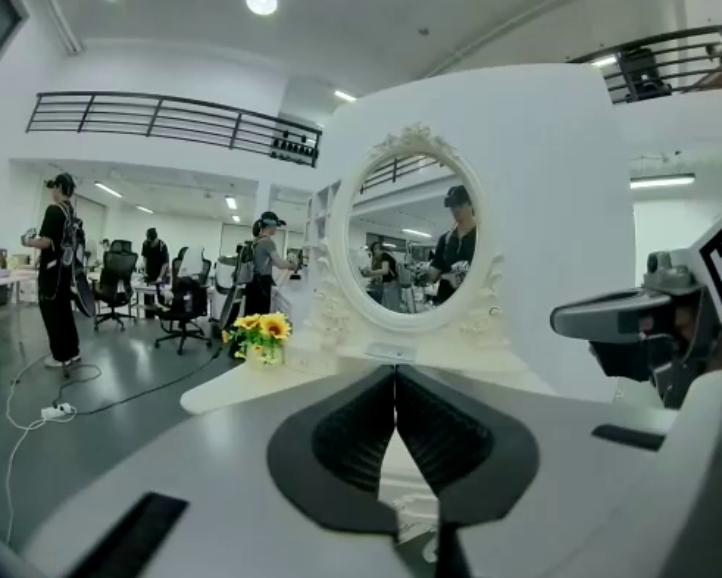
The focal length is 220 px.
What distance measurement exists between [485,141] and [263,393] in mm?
1391

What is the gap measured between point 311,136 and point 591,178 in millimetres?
4708

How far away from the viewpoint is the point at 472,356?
0.615 m

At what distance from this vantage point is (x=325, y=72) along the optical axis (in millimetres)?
3276

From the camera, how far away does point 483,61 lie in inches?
101.90

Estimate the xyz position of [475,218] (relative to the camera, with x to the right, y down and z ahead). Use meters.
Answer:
(0.366, -0.223, 0.625)

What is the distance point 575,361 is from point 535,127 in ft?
3.274

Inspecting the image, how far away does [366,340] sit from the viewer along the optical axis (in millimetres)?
726

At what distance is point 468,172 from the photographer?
597 mm

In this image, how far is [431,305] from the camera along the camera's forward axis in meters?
0.711

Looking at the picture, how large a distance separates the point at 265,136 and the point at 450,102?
350.1 cm

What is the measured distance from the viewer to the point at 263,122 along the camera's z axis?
3.264 meters

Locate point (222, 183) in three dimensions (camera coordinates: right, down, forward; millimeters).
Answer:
(-2484, -1769, 3378)

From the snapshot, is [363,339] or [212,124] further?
[212,124]

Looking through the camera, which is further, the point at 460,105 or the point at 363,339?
the point at 460,105

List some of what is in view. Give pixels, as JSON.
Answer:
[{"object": "mirror", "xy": [416, 233]}]

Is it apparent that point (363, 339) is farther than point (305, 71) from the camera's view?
No

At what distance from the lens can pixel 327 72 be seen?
3.277 metres
